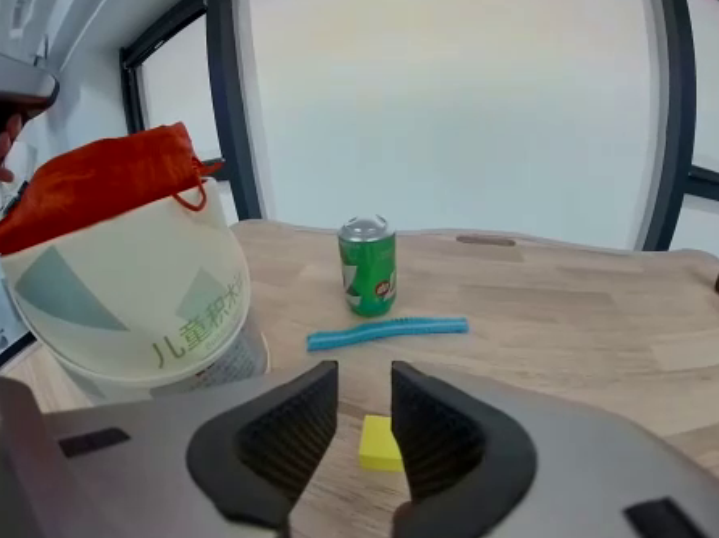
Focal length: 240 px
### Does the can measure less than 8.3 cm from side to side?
Yes.

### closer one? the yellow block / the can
yellow block

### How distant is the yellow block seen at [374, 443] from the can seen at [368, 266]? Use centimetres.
16.4

